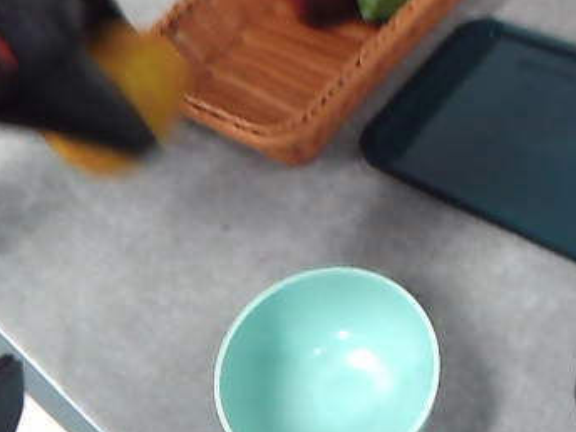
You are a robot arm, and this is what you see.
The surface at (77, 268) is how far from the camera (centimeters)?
55.4
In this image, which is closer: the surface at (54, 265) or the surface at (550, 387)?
surface at (550, 387)
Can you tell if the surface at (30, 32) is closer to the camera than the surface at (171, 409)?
Yes.
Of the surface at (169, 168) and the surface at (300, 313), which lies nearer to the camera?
surface at (300, 313)
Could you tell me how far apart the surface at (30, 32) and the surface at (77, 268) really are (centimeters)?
28.5
